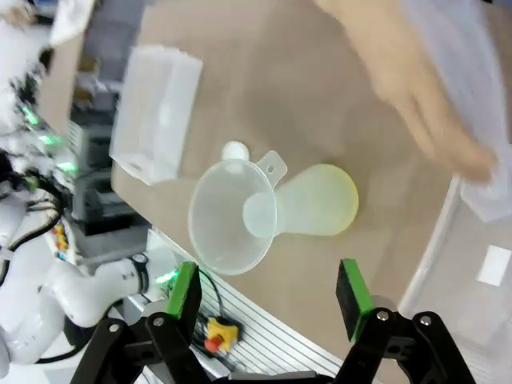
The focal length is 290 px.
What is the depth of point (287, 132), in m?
0.456
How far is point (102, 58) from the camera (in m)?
2.786
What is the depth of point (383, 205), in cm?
37.3
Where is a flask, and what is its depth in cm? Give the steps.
Pixel: (320, 201)
Edges: (316, 165), (317, 235)
Apparent span = sqrt((317 - 316)^2 + (235 - 165)^2) = 70 px
Real span ≈ 10.8 cm
Distance from the camera = focal length * real span / apparent span = 290 * 10.8 / 70 = 44.7 cm
